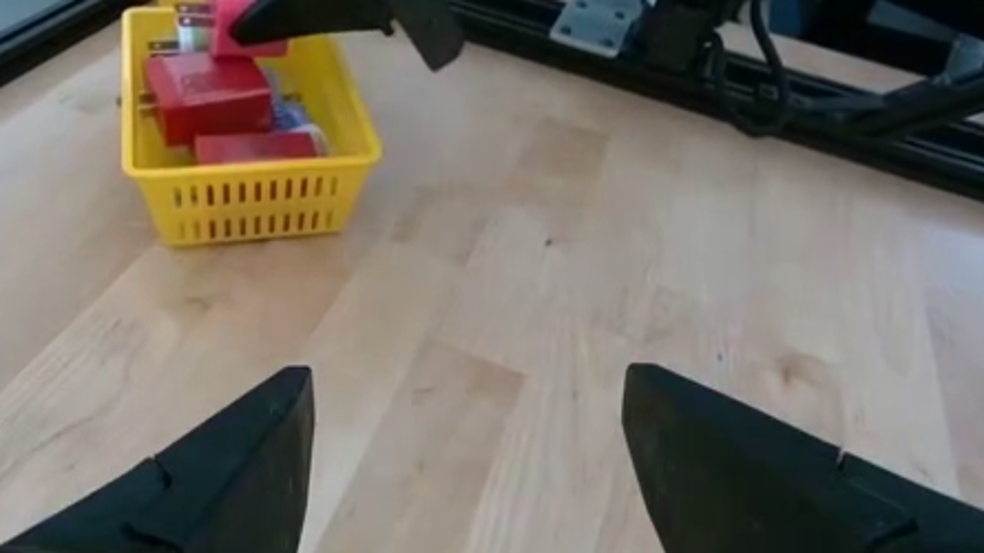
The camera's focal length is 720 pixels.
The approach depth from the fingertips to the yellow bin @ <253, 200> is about 219 mm.
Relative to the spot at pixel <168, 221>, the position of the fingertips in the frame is lower.
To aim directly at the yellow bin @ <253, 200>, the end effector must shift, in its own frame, down.
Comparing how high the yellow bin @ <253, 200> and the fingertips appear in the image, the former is higher.
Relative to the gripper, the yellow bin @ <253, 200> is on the left.
